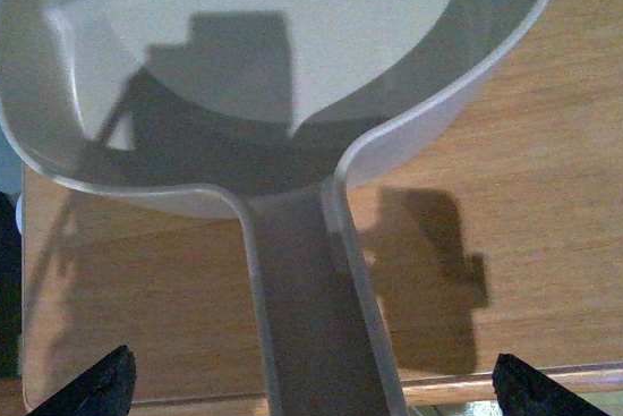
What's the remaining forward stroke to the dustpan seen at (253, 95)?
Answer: 14 centimeters
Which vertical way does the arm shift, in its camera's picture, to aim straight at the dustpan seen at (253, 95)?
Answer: up
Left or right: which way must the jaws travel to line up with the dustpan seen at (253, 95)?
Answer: left
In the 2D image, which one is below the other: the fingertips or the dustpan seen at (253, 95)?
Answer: the fingertips
